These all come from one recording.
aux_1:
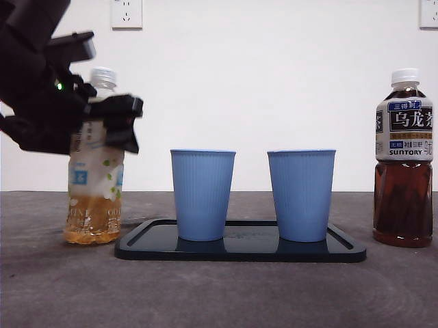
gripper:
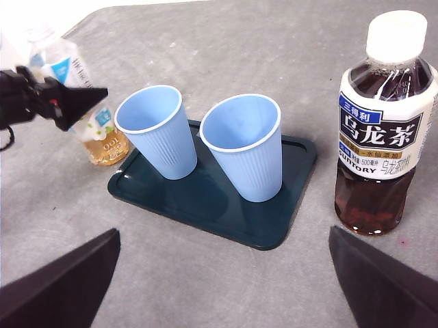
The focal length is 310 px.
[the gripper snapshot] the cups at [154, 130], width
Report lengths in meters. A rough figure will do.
About 0.07 meters.

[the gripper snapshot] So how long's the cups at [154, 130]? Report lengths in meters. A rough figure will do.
About 0.12 meters.

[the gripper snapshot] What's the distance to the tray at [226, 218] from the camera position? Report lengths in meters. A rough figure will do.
About 0.36 meters.

